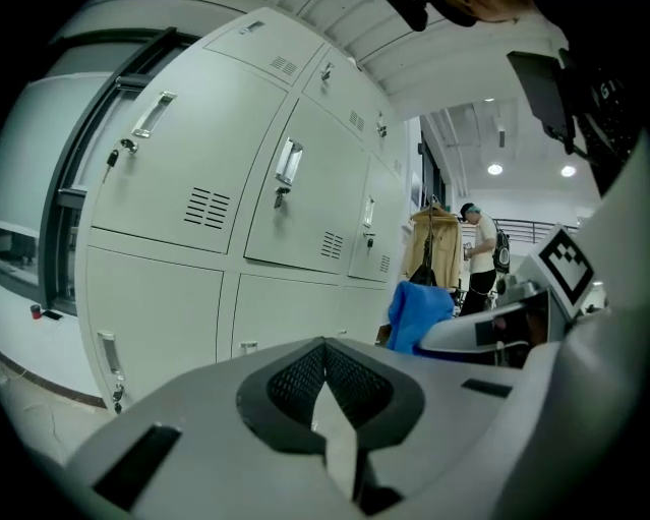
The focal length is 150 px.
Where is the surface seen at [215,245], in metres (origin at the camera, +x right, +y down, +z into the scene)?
(-0.188, -0.025, 0.229)

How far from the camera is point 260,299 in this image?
292 millimetres

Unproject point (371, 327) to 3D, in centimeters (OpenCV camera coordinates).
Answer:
(19.2, 27.5, 58.4)

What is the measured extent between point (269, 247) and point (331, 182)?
23.0 centimetres

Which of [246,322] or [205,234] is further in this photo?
[246,322]

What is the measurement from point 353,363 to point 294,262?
27.4 cm

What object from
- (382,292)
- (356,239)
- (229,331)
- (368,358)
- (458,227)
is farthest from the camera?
(458,227)

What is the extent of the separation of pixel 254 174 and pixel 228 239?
5.22 inches

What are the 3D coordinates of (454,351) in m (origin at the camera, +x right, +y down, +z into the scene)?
(0.105, 0.074, 0.092)

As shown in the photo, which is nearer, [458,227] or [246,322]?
[246,322]

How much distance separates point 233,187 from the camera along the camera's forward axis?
23.5 cm

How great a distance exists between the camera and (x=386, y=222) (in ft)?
1.832

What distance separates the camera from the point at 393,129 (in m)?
0.563

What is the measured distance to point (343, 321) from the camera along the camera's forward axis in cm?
46.1

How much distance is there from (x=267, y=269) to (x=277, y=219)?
102 mm

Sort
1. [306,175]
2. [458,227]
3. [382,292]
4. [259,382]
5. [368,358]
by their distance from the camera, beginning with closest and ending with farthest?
[259,382] → [368,358] → [306,175] → [382,292] → [458,227]

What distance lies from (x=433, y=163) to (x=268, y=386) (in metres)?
6.282

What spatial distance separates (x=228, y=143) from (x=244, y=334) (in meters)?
0.370

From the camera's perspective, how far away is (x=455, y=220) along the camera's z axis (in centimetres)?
116.4

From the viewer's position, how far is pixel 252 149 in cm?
24.3

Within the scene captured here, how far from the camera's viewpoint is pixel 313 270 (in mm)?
367

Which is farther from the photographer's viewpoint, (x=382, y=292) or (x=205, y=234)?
(x=382, y=292)

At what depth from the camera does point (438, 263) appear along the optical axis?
1.269 metres
